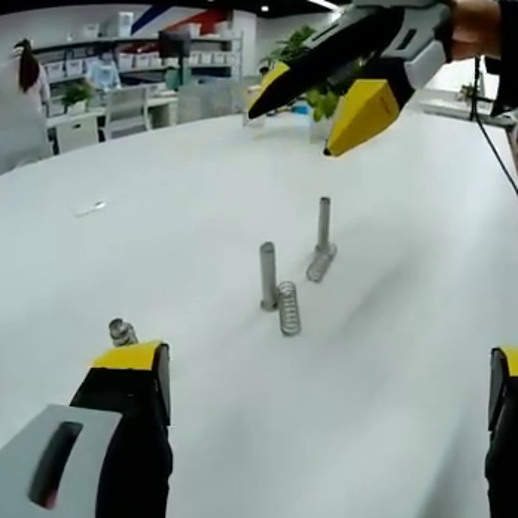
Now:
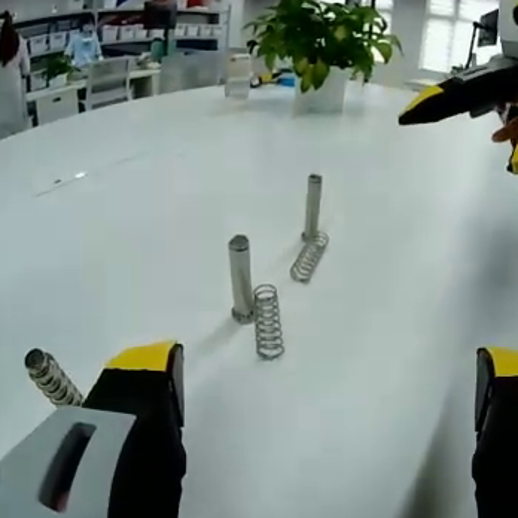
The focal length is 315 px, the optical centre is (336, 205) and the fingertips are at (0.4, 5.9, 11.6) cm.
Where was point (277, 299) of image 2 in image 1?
[296, 295]
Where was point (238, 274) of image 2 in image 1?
[267, 272]
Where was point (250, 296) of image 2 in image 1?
[275, 290]
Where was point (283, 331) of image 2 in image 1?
[301, 321]
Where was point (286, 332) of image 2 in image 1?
[303, 323]
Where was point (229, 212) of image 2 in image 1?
[249, 227]
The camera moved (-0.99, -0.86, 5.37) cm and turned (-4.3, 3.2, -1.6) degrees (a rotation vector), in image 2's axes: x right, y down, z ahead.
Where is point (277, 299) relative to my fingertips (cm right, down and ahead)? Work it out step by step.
In image 1: (296, 295)
Lens distortion: small
Corrected for the turn = (296, 295) rotated by (4.3, -3.2, 1.6) degrees = (277, 269)
Shift in y = 269 - 299 = -30 px
Pixels from centre = 269 - 205 = 64 px
Depth = (focal length · move down - pixels from centre · move ahead) / shift = (315 · (-0.86) - 64 · 5.37) / (-30) = (-270.9 - 343.68) / (-30) = -614.58 / (-30) = 20.5 cm
Right of the camera ≈ -4.0 cm
Down from the camera ≈ 6.4 cm
Offset = (right, down, depth) - fingertips = (-4.0, 6.4, 20.5) - (0.4, 5.9, 11.6) = (-4.4, 0.5, 8.9) cm
Between the fingers? no
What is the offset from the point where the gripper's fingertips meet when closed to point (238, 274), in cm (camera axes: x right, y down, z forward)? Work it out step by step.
In image 1: (267, 272)
Lens distortion: small
Corrected for the turn = (267, 272) rotated by (4.3, -3.2, 1.6) degrees = (248, 246)
Shift in y = 246 - 274 = -28 px
Pixels from centre = 246 - 205 = 41 px
Depth = (focal length · move down - pixels from centre · move ahead) / shift = (315 · (-0.86) - 41 · 5.37) / (-28) = (-270.9 - 220.17) / (-28) = -491.07 / (-28) = 17.5 cm
Right of the camera ≈ -5.7 cm
Down from the camera ≈ 4.1 cm
Offset = (right, down, depth) - fingertips = (-5.7, 4.1, 17.5) - (0.4, 5.9, 11.6) = (-6.1, -1.8, 5.9) cm
Between the fingers? no
